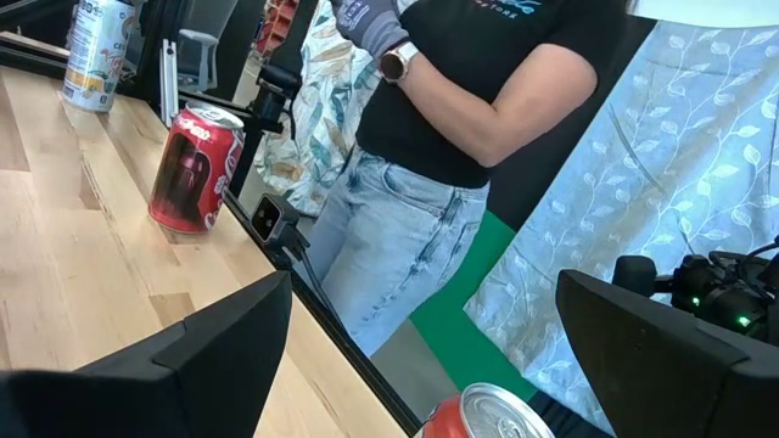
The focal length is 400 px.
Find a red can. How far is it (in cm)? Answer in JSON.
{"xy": [192, 169], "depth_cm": 37.5}
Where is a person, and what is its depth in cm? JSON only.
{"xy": [463, 110], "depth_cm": 55.0}
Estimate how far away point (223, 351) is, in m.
0.07
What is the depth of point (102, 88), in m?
0.54
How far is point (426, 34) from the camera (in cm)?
62.1
